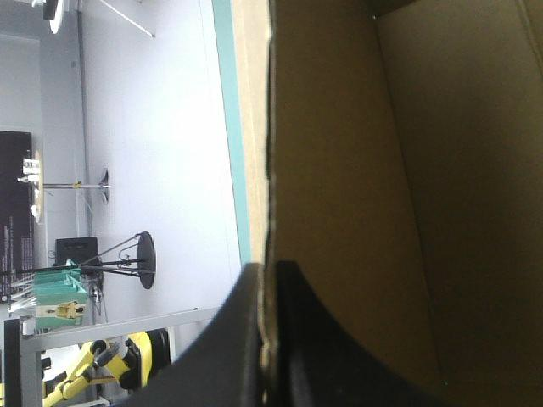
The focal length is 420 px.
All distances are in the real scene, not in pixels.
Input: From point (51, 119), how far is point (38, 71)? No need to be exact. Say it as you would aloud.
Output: Fifty-one centimetres.
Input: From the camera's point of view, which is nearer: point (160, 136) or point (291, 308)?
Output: Point (291, 308).
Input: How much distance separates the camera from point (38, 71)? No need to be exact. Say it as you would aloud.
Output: Four hundred forty-one centimetres.
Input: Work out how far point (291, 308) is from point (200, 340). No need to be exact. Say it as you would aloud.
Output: Two centimetres.
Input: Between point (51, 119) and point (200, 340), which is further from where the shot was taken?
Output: Point (51, 119).
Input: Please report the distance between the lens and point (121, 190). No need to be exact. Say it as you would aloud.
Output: Three hundred seventy-three centimetres.
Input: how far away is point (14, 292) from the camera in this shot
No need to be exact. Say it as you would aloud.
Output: Two hundred eighty-three centimetres.
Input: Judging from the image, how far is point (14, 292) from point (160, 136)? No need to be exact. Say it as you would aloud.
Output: One hundred forty-two centimetres.
